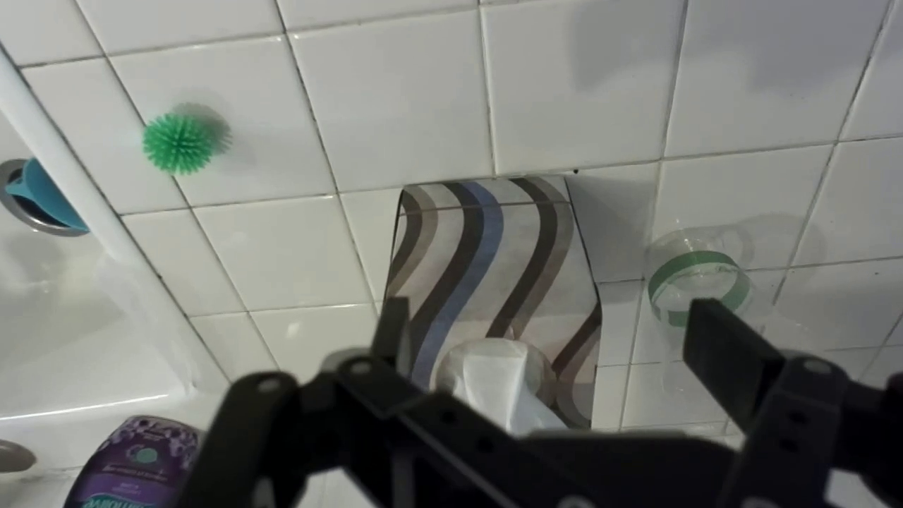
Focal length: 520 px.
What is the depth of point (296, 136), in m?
0.338
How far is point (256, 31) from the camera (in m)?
0.296
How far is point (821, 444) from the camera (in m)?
0.084
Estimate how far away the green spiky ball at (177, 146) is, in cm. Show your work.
Physical span ≈ 3.7 cm
Edges: (174, 174), (181, 115)
Apparent span = √((181 - 174)² + (174 - 115)²) = 59 px
Distance from the camera = focal length × physical span / apparent span = 520 × 3.7 / 59 = 32.6 cm
